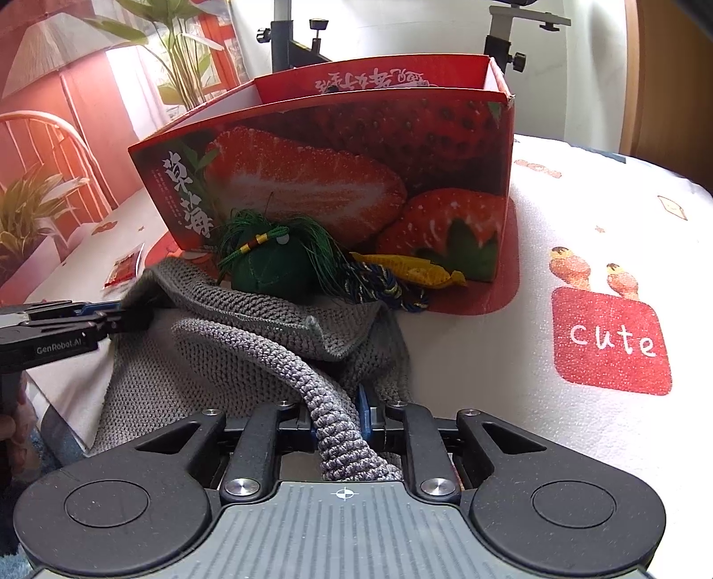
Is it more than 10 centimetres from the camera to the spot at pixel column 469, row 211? yes
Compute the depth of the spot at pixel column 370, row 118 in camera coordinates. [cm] 15.4 centimetres
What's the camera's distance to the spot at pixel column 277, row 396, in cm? 13.7 centimetres
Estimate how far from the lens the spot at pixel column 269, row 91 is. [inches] 14.2 inches
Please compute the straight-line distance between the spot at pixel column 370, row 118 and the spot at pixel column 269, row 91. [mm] 301 millimetres
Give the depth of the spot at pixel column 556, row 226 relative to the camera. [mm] 237 millimetres
